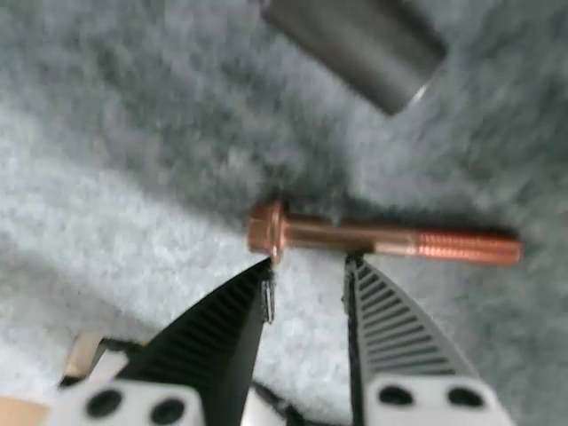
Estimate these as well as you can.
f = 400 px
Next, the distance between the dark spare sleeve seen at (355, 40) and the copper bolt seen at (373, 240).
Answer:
The dark spare sleeve seen at (355, 40) and the copper bolt seen at (373, 240) are 5.9 cm apart.
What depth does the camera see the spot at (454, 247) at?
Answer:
Along the camera's viewing axis, the spot at (454, 247) is 11.3 cm out.
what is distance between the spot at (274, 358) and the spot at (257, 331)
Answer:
The distance from the spot at (274, 358) to the spot at (257, 331) is 6.1 cm.
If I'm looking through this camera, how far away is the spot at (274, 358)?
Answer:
Seen from the camera, the spot at (274, 358) lies at a depth of 17.3 cm.
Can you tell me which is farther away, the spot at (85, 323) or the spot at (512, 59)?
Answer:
Checking the spot at (85, 323) against the spot at (512, 59), the farther from the camera turns out to be the spot at (85, 323).
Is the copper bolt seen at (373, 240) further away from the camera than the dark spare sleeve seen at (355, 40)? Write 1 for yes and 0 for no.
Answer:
1
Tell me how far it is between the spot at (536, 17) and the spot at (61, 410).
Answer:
The Euclidean distance from the spot at (536, 17) to the spot at (61, 410) measures 11.6 cm.
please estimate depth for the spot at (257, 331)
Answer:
The image puts the spot at (257, 331) at a depth of 11.8 cm.
